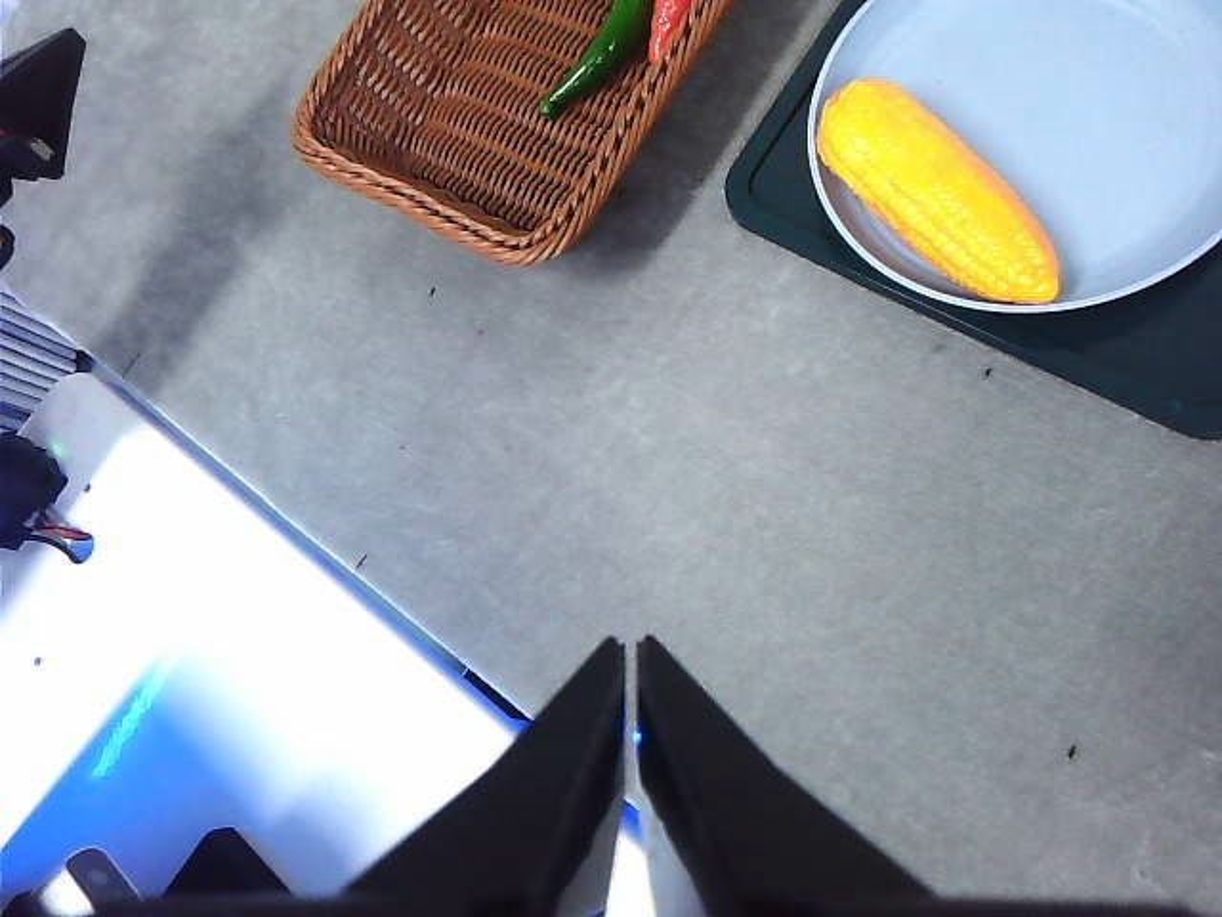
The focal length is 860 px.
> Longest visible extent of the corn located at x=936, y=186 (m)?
around 0.135 m
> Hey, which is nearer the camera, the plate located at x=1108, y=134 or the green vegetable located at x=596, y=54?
the plate
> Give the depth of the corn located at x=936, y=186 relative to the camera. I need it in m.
around 0.372 m
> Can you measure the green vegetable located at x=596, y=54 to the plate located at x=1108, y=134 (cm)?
around 25.6 cm
